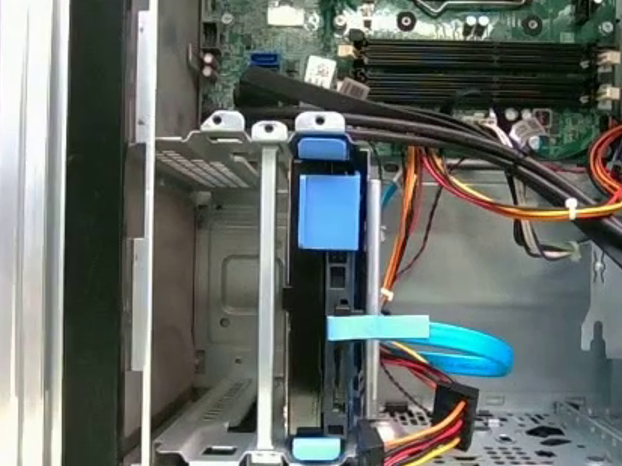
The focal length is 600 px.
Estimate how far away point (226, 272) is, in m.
0.362
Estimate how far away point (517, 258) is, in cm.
36.9
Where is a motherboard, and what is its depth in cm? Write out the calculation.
Location: (429, 2)
Endpoints: (204, 27), (616, 27)
Span in the image = 616 - 204 = 412 px
Physical span ≈ 24.2 cm
Depth = focal length · physical span / span in the image = 600 · 24.2 / 412 = 35.2 cm
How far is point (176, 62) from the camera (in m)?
0.301
